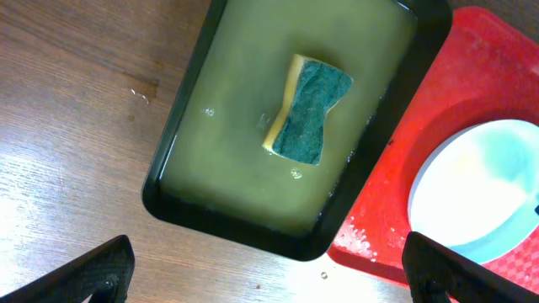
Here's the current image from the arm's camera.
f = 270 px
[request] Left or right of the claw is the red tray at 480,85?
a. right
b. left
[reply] a
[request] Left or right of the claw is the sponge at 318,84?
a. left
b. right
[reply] b
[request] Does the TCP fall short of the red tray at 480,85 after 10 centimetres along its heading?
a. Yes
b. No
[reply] a
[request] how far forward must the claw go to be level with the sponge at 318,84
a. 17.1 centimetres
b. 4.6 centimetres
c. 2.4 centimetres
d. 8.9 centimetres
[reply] a
